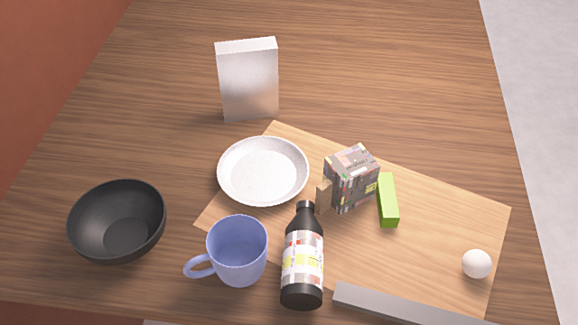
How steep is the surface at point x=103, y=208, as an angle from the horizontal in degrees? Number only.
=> 46
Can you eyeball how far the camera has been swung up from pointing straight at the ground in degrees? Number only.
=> 41
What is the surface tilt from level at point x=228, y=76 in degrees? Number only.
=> 90
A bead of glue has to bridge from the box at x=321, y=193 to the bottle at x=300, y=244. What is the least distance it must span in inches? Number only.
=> 0.3
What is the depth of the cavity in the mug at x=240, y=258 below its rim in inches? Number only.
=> 2.6
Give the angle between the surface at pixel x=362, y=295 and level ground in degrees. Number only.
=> 0
